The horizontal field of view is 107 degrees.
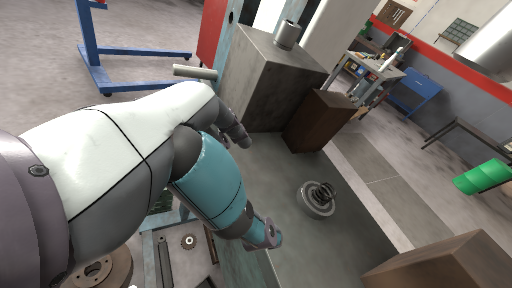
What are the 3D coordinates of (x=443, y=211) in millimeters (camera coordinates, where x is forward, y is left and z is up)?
(2368, -2339, -842)

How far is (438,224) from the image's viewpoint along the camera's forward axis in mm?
2140

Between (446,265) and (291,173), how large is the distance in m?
0.244

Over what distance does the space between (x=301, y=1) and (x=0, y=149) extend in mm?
538

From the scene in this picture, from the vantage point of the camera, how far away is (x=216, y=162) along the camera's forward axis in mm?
99

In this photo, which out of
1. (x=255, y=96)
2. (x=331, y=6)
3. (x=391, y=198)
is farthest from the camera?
(x=391, y=198)

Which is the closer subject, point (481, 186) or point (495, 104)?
point (481, 186)

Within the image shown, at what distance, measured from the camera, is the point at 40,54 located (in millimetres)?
1620

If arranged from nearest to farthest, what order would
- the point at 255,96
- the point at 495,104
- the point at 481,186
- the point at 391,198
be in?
the point at 255,96
the point at 391,198
the point at 481,186
the point at 495,104

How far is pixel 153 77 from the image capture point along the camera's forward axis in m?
1.983

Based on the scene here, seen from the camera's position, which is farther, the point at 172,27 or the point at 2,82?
the point at 172,27

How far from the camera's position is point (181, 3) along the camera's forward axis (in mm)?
3917

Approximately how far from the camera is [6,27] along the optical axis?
1.679 m

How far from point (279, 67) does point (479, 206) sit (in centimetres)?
428.7

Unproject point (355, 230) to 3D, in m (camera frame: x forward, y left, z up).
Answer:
(0.361, -0.189, -0.165)

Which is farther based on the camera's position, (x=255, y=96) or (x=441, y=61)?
(x=441, y=61)

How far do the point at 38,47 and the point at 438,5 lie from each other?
6.186 m

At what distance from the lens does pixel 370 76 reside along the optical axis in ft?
14.784

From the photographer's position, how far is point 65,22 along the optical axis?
2043 millimetres

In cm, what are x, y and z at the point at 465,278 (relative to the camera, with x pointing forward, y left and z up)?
(19.9, -22.0, -14.1)

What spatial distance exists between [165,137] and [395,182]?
2967mm

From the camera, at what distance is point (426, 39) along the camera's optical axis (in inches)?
157.00

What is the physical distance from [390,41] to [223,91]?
213.41 inches
